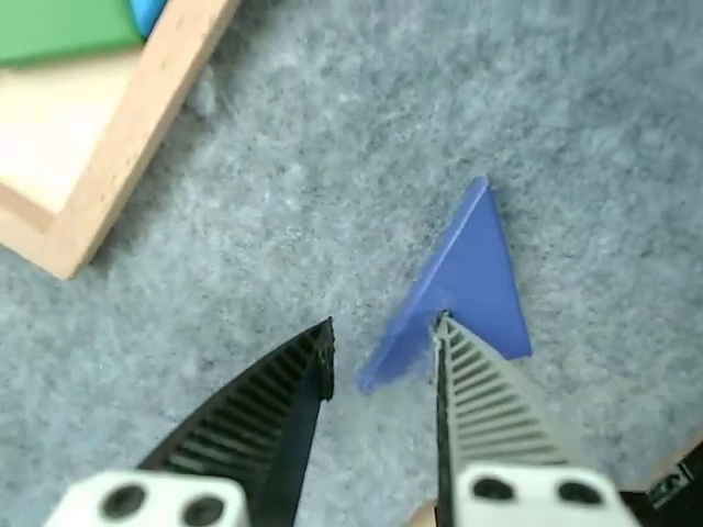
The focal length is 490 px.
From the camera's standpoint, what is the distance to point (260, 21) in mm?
102

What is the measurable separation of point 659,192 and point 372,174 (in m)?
0.064

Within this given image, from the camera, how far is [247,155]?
0.373 ft

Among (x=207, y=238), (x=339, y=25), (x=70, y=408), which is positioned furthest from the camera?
(x=70, y=408)

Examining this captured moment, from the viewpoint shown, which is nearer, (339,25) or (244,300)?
(339,25)

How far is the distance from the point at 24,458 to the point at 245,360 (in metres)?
0.085

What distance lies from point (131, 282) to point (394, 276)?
0.223ft

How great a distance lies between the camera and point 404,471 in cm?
14.8

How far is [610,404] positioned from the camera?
0.445ft

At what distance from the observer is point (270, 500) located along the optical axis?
0.081m

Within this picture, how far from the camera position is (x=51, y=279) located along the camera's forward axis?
130 millimetres

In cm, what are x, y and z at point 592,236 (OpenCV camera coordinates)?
(5.6, -0.6, 11.7)

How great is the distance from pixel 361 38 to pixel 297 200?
0.038 metres

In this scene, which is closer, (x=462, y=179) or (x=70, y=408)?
(x=462, y=179)

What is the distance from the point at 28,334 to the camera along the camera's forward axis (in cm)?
13.7

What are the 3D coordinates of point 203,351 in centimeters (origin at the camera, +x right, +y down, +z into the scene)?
(-4.1, 2.4, 13.6)

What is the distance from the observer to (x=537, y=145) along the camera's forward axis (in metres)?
0.109
